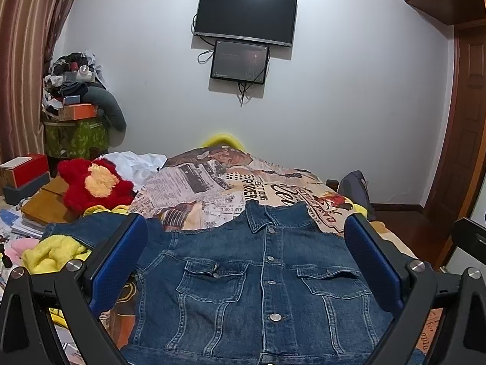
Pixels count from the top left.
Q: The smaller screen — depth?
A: Its depth is about 64.2 inches.
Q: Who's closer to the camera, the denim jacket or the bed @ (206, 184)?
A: The denim jacket is nearer.
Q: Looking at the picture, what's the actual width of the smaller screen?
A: 15.3 inches wide.
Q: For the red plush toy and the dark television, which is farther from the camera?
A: The dark television is the farther one.
